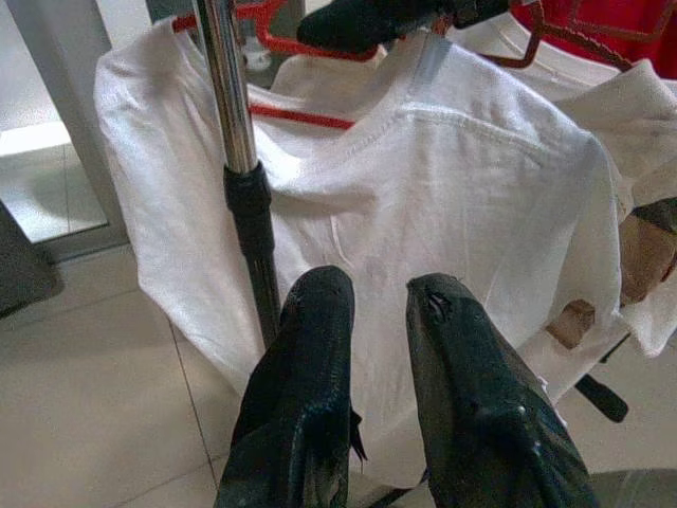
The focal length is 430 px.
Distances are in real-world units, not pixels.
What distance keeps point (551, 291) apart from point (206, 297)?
31.1 centimetres

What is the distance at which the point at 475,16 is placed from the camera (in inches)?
9.01

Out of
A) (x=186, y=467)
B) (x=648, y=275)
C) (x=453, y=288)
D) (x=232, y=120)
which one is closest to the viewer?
(x=453, y=288)

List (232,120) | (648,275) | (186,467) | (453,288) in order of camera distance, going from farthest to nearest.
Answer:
(186,467), (648,275), (232,120), (453,288)

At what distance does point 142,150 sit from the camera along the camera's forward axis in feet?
1.10

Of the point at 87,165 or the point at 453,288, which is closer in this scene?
the point at 453,288

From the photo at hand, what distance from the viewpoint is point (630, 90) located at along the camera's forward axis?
0.31 m

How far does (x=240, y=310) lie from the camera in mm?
436

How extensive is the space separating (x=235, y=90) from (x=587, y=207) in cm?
23.5

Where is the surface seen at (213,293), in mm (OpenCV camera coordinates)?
(-129, 39, 426)

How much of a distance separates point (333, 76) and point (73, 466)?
892 millimetres

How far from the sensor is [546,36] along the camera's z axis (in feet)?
1.46

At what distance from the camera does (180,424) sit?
0.89 m

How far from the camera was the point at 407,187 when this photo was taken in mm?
301

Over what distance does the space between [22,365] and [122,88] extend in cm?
91.4

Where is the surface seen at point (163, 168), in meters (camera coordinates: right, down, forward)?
(-0.145, -0.069, 0.348)

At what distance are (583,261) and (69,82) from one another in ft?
3.17

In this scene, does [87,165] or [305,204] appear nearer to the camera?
[305,204]

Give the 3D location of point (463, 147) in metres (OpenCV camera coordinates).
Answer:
(0.076, -0.067, 0.273)

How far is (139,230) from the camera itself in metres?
0.38

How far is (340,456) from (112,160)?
345 mm

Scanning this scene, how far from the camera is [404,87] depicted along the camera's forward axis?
0.26 meters

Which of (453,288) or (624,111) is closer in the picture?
(453,288)
